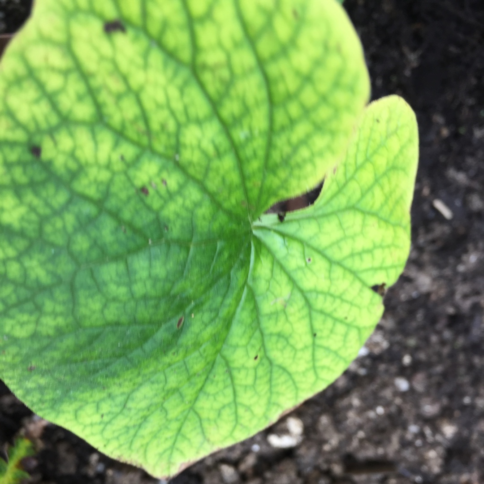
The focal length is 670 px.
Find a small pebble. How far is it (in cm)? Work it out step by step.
Pixel: (283, 441)
Endpoints: (267, 440), (300, 441)
Size in the image = √((300 - 267)² + (441 - 440)²) = 33 px
True size ≈ 1.0 cm
Distance = focal length × true size / size in the image = 670 × 1.0 / 33 = 20.3 cm
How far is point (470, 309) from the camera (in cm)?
20.3
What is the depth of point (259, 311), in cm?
14.2
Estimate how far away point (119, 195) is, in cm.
12.2
